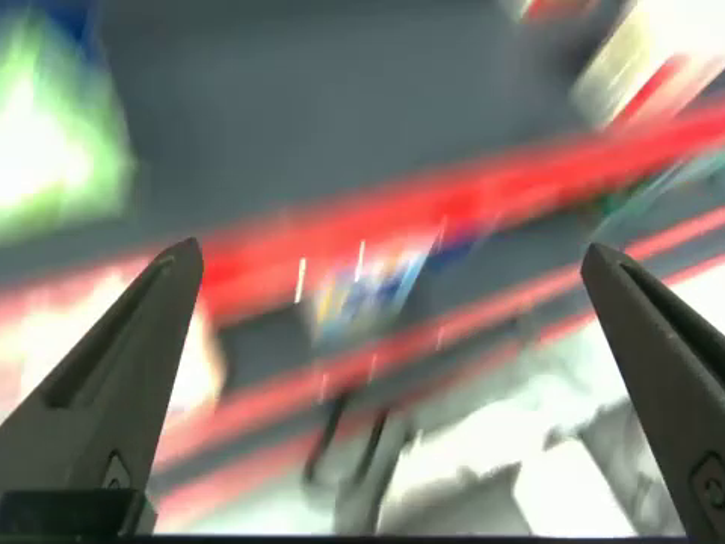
Let me know the depth of the spot at pixel (23, 292). Give it in millimetres. A rough figure will do. Answer in JSON.
Answer: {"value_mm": 244}
Depth to the spot at pixel (651, 65), please. Give it in millimetres. A rough figure will do. Answer in JSON.
Answer: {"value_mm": 333}
Tell me the distance from the viewpoint to the spot at pixel (624, 516). Give it in millimetres. A rough figure will do. Answer in JSON.
Answer: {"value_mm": 340}
Judging from the image, how far is the spot at pixel (24, 502) from the spot at pixel (651, 65) (millimetres)? A rough figure will do. Answer in JSON.
Answer: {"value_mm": 396}
What's the camera depth reading for the spot at pixel (24, 502) (millimetres)? A rough figure will do. Answer in JSON.
Answer: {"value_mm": 60}
